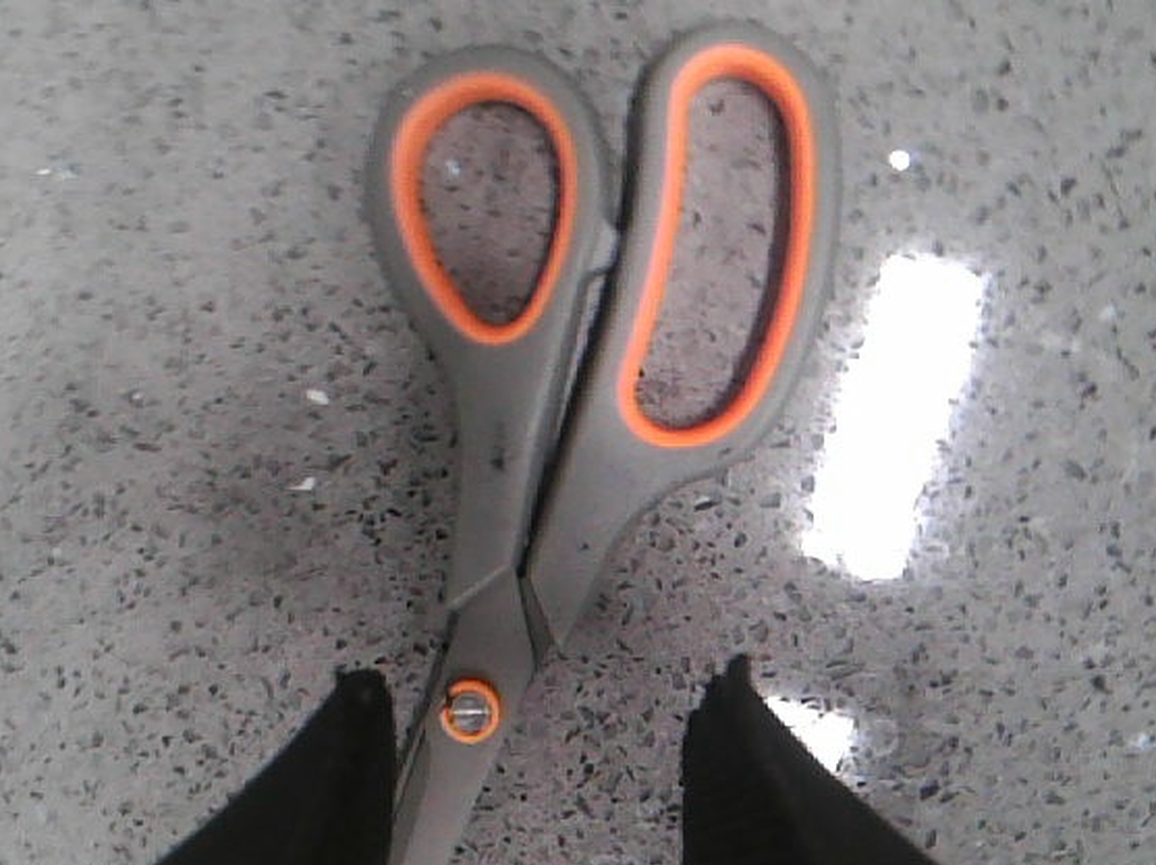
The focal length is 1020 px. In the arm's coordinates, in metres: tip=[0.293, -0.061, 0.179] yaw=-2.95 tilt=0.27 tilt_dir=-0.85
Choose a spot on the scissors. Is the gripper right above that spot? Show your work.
Scissors: pixel (565, 457)
Where the gripper would land: (582, 612)
Gap right in the image ≈ -0.004 m
Gap up in the image ≈ 0.026 m
Image right, in the arm's axes = (cos(yaw), sin(yaw)) = (cos(-2.95), sin(-2.95)) = (-0.982, -0.190)
Image up, in the arm's axes = (-sin(yaw), cos(yaw)) = (0.190, -0.982)
Move = gap right · image right + gap up · image up = -0.004 · (-0.982, -0.190) + 0.026 · (0.190, -0.982) = (0.009, -0.025) m
New position = tip + move = (0.293, -0.061) + (0.009, -0.025) = (0.302, -0.086) m
Distance to move = √(0.009² + (-0.025)²) = 0.027 m
Lined up (within 0.02 m)? 0.027 ≥ 0.02, so no
